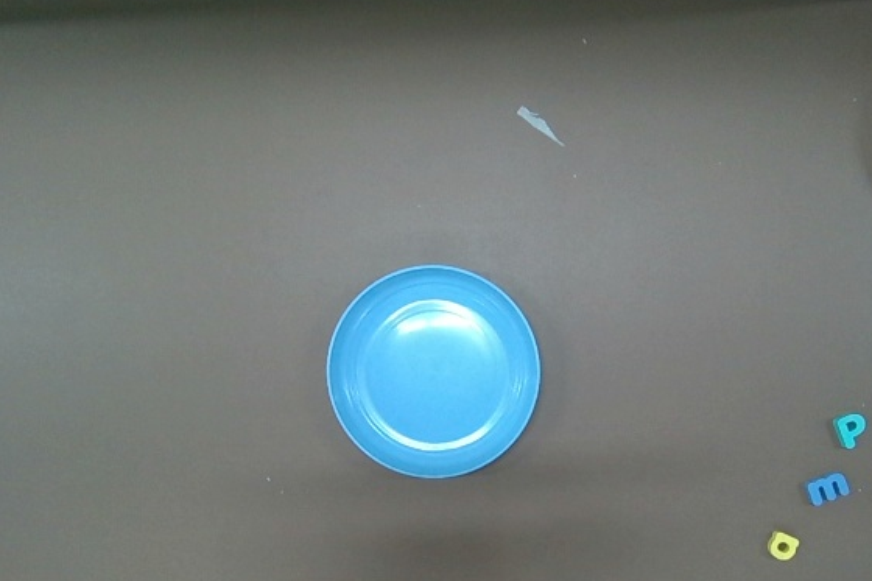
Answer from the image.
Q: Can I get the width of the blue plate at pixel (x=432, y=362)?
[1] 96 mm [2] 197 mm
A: [2] 197 mm
